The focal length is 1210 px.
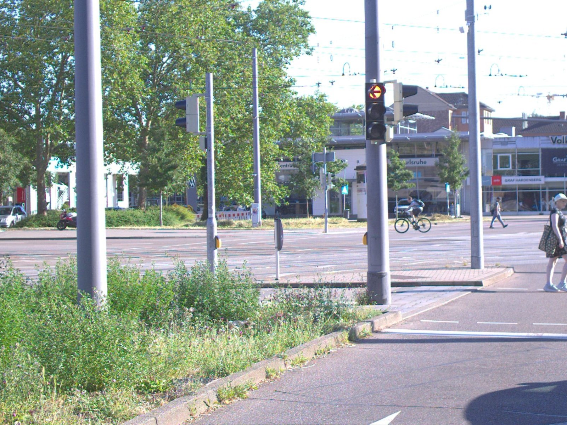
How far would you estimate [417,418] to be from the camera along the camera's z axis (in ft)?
27.5

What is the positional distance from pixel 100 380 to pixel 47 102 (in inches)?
2553

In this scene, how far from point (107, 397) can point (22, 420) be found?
135 centimetres

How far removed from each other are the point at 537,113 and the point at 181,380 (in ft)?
193

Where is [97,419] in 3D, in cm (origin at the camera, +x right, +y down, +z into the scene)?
(-121, 134, 788)

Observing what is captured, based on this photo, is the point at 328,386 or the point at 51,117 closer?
the point at 328,386

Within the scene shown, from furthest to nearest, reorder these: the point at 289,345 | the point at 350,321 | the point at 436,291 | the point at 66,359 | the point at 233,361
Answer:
the point at 436,291
the point at 350,321
the point at 289,345
the point at 233,361
the point at 66,359

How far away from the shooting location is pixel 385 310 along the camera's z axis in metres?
16.6

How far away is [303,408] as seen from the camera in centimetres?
890

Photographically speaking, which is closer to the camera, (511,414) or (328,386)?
(511,414)

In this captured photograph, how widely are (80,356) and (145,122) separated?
70.7m

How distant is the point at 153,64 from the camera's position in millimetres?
74136

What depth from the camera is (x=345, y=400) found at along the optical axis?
916cm

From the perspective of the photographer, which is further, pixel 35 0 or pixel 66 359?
pixel 35 0

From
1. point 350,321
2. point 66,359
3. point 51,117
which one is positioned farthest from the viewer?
point 51,117

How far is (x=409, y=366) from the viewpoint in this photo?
10.9m

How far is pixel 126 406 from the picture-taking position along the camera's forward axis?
8055 millimetres

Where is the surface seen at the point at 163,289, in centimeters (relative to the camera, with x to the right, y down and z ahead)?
(-133, 85, 1343)

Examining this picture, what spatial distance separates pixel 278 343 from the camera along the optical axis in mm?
11150

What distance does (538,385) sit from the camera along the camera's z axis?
391 inches

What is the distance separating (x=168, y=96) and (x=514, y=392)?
71.5 meters

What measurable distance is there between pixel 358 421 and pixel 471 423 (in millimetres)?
763

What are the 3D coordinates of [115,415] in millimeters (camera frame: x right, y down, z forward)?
(-1102, 1323, 7979)
